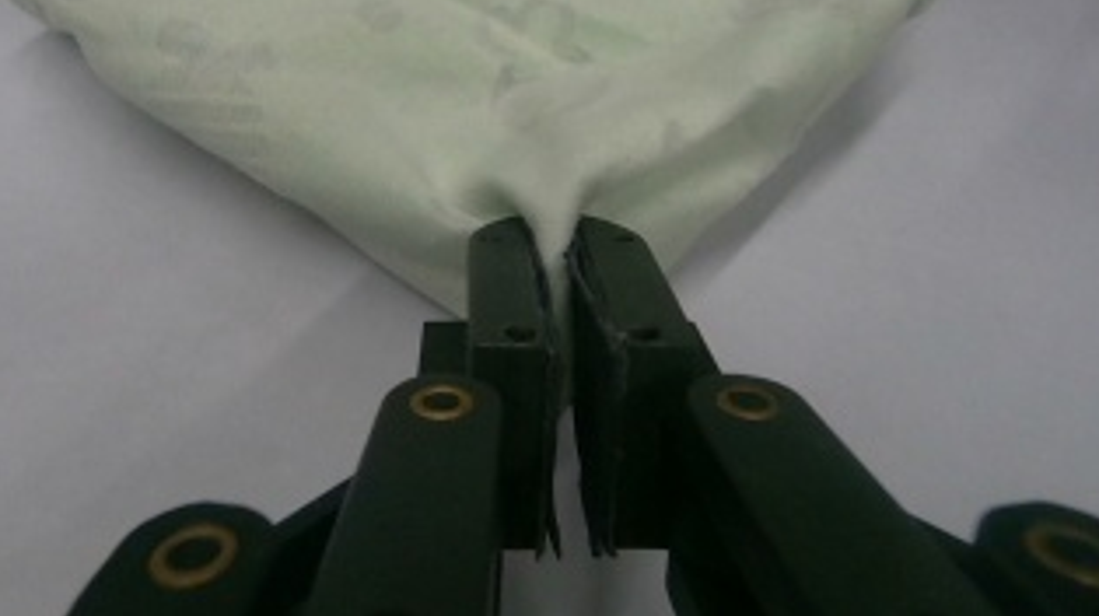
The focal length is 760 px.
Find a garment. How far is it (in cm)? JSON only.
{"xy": [474, 19], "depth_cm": 11.2}
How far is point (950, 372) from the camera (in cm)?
11.6
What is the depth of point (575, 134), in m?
0.10
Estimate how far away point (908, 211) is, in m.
0.13
